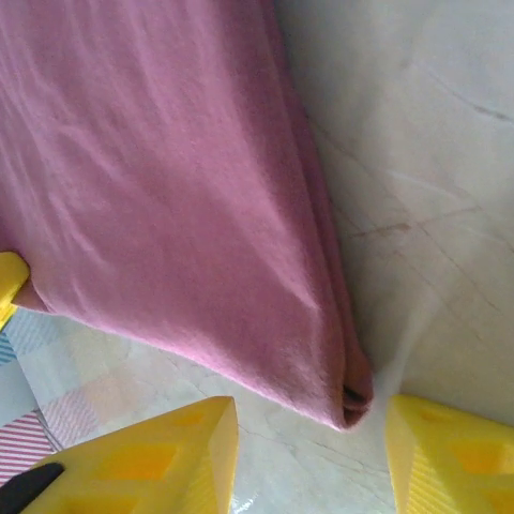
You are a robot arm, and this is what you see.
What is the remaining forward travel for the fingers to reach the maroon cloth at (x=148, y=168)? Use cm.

4.3

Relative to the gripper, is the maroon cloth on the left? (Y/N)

Y.

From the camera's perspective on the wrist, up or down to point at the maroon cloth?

up

